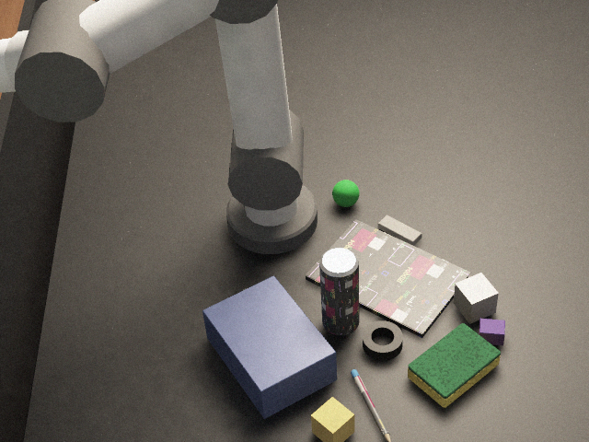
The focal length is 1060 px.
Check whether the distance from the camera to the ball at pixel (345,193) is below 1m. (Y/N)
N
Check whether the distance from the camera to the block at pixel (492,331) is below 2.8m. (Y/N)
Y
Check whether the distance from the camera to the book at pixel (398,278) is below 0.65m. (Y/N)
N
Check whether the distance from the camera to the sponge at pixel (454,365) is below 0.7m. (Y/N)
N
Check whether the distance from the camera to point (197,32) is below 1.2m. (Y/N)
N
Check whether the distance from the camera to point (453,401) is below 3m. (Y/N)
Y
